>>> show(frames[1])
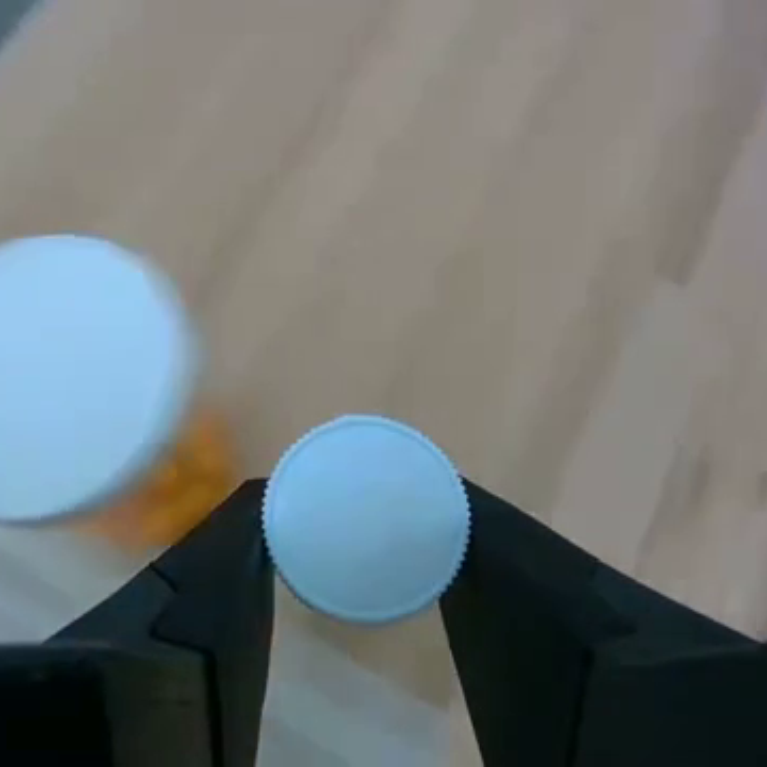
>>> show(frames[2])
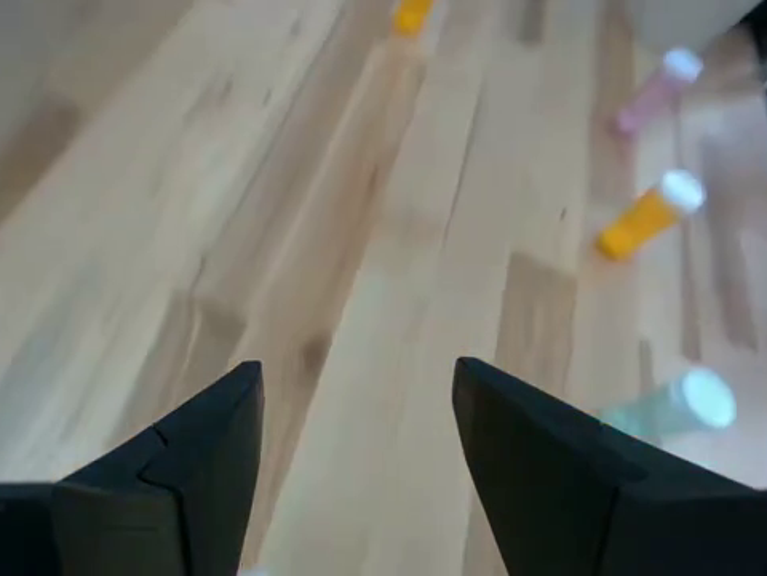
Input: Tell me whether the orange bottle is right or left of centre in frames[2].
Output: right
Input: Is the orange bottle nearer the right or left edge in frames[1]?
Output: left
